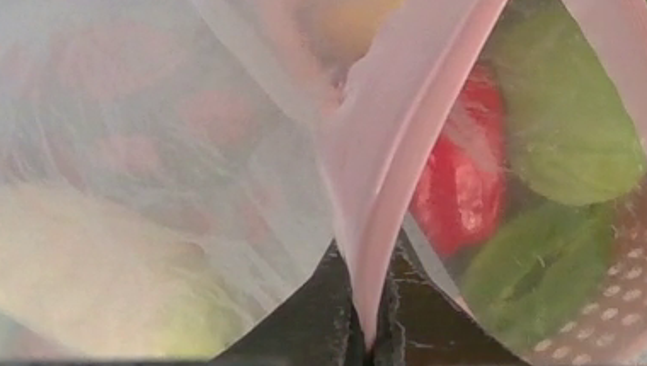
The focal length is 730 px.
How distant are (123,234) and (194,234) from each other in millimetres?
31

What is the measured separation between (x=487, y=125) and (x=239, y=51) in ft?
0.379

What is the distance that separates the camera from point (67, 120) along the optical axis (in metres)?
0.330

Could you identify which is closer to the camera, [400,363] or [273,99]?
[400,363]

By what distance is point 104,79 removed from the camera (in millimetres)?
332

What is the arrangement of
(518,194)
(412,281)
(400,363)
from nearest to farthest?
(400,363) < (412,281) < (518,194)

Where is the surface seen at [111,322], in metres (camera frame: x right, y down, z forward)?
(-0.089, 0.059, 0.323)

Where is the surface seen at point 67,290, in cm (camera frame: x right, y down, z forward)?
(-10.9, 4.5, 32.4)

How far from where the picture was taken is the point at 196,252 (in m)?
0.324

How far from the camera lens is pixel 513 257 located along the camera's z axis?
324 millimetres

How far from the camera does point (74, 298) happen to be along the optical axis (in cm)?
32.4

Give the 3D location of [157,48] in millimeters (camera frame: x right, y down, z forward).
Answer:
(-74, -61, 335)

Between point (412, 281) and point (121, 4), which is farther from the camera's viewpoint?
point (121, 4)

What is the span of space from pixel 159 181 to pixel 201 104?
38 mm

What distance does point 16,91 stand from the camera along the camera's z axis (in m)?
0.329

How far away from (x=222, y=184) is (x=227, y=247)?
28 mm

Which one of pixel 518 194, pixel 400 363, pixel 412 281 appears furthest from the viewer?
pixel 518 194

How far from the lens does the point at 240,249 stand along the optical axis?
32.3cm

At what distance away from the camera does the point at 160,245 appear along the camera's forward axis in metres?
0.325

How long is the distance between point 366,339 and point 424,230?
0.220m

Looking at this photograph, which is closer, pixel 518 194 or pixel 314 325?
pixel 314 325

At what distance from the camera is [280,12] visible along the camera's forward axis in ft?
1.093

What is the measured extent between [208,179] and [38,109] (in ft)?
0.263
